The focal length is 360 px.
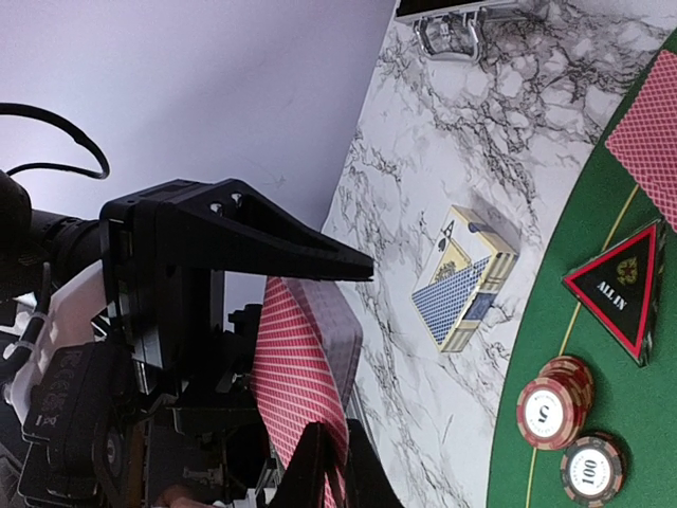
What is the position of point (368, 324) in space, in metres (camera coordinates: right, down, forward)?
(0.045, 0.085, 0.419)

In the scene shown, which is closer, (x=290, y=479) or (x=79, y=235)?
(x=290, y=479)

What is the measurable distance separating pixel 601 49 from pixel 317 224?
56.3cm

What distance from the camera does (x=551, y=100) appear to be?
0.193 metres

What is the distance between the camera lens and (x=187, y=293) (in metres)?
0.148

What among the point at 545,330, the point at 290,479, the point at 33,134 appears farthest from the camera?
the point at 33,134

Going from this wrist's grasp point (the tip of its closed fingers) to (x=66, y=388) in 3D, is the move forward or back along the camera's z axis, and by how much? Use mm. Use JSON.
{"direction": "back", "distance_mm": 19}

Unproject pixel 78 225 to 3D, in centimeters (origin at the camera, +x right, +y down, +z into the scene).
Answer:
(-12.4, -1.3, 15.1)

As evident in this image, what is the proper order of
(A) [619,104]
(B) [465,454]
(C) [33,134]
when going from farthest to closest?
1. (C) [33,134]
2. (B) [465,454]
3. (A) [619,104]

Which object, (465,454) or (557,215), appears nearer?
(557,215)

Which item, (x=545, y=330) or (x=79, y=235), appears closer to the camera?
(x=79, y=235)

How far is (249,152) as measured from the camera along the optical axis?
0.569m

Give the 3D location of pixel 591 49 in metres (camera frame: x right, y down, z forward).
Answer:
(0.159, -0.122, 0.157)

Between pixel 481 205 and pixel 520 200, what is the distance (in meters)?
0.040

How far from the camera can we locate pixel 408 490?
28.7 centimetres

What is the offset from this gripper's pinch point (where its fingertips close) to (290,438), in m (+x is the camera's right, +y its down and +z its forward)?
(-0.014, 0.011, 0.018)

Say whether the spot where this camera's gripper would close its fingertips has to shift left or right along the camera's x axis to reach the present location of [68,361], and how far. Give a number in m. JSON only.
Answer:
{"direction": "left", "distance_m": 0.077}

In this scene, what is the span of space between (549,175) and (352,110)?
41.1 cm

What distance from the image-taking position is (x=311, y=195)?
0.639 metres

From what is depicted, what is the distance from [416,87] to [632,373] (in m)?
0.338

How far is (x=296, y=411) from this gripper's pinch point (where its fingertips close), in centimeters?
1.8

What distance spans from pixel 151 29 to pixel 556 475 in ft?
2.109

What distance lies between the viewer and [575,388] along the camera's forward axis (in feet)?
0.474

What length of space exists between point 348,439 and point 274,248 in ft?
0.224

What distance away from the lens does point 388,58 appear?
43.5 centimetres

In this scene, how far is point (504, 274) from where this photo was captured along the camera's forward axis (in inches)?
8.75

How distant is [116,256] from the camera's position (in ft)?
0.394
